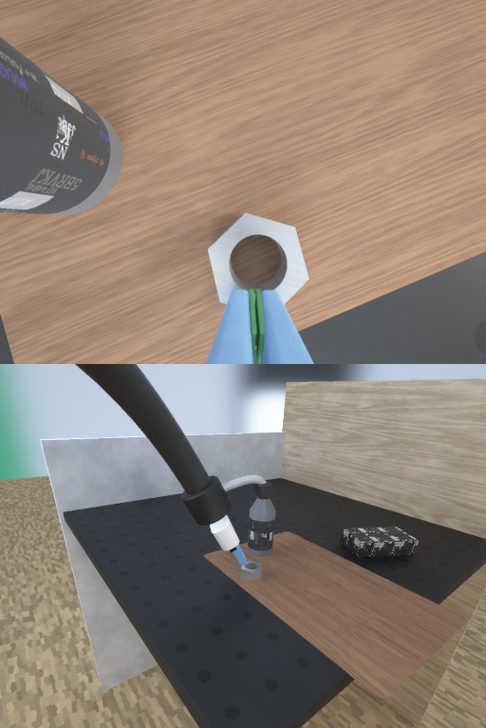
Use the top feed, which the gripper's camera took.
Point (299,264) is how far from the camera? 130 mm
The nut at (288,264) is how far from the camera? 129 mm
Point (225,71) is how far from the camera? 162 mm
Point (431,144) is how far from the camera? 158 mm
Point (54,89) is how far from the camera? 103 mm
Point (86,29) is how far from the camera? 165 mm
